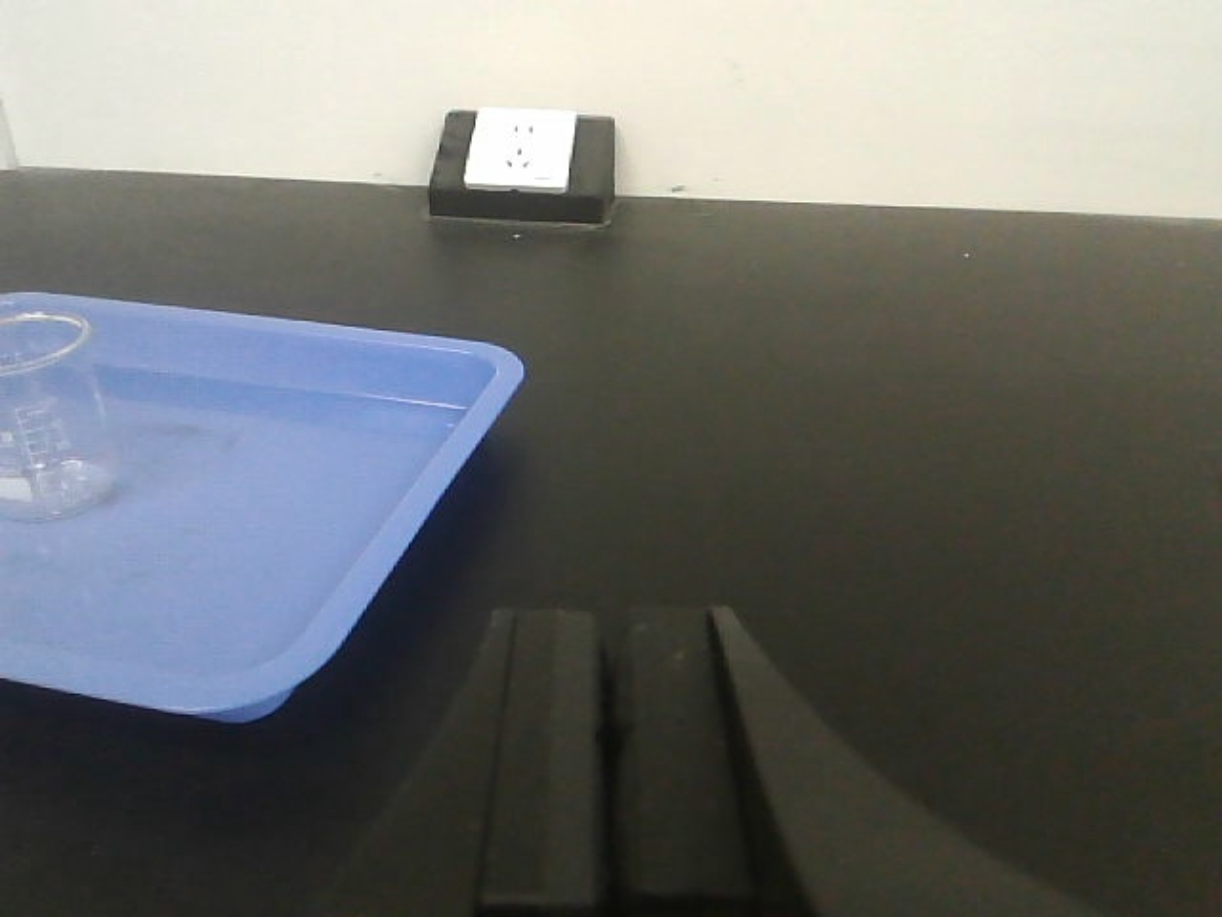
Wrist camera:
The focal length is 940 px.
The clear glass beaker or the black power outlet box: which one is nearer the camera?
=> the clear glass beaker
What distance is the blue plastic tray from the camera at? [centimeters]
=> approximately 43cm
